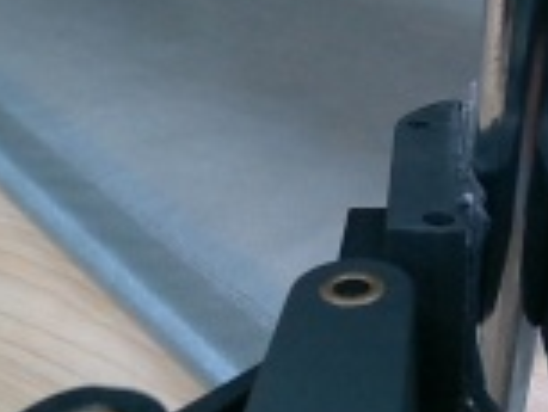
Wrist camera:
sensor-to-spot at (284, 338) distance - 7 cm
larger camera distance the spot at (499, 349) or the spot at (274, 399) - the spot at (499, 349)
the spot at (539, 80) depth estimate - 7 cm
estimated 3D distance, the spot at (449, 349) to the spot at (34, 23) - 32 cm
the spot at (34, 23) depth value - 36 cm
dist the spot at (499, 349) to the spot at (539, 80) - 3 cm
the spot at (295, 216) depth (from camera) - 25 cm
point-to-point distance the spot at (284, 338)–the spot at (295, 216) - 18 cm
